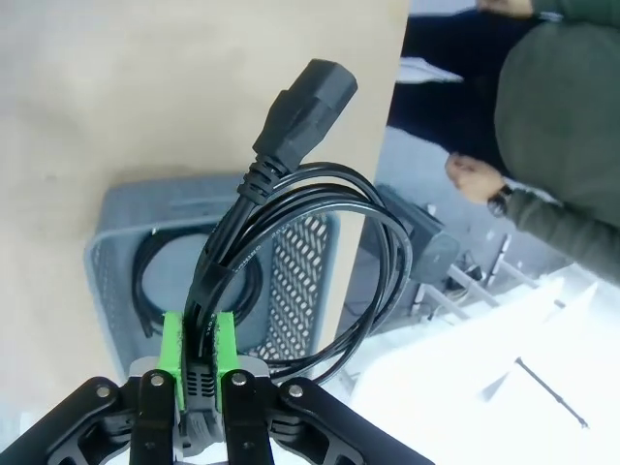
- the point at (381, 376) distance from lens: 777 millimeters
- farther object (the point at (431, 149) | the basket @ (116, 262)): the point at (431, 149)
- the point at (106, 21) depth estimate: 244 millimeters
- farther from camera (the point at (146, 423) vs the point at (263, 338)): the point at (263, 338)
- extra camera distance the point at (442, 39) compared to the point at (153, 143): 295 millimeters
